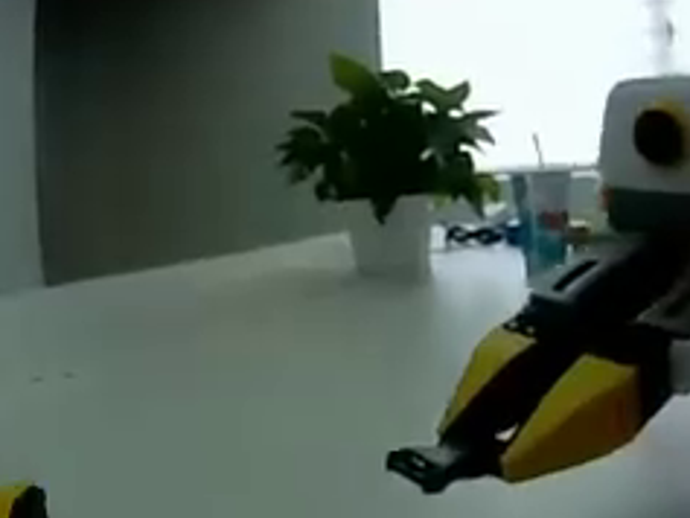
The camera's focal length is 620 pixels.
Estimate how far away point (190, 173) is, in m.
2.917
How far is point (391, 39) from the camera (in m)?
2.538
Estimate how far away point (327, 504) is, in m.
0.270
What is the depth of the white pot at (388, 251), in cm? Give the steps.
True size ~ 12.0 cm
Opposite edges: (353, 237), (429, 237)
Apparent size = 429 - 353 = 76 px
Distance = focal length * true size / apparent size = 620 * 12.0 / 76 = 97.9 cm
